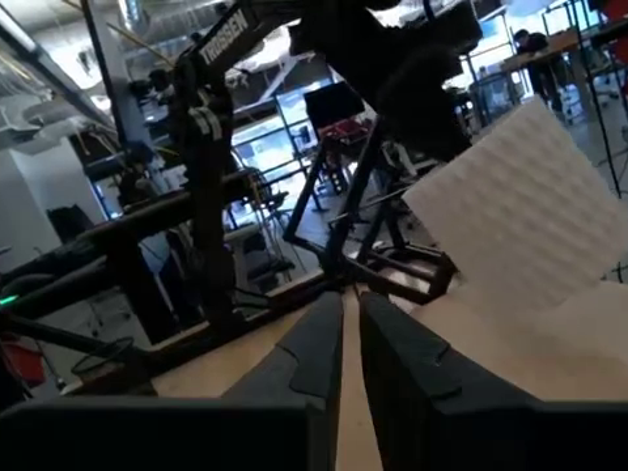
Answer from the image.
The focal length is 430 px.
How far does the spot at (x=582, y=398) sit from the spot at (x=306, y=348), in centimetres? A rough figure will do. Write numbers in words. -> twenty-nine centimetres
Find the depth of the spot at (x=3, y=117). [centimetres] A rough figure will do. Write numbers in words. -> three hundred fifty-six centimetres
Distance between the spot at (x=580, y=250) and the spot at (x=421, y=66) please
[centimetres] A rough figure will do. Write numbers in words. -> eighteen centimetres
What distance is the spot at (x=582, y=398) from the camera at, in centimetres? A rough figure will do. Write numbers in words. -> twenty-eight centimetres
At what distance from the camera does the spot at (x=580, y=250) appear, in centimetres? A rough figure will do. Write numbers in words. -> twenty-nine centimetres
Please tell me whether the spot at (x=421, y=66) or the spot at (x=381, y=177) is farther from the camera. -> the spot at (x=381, y=177)
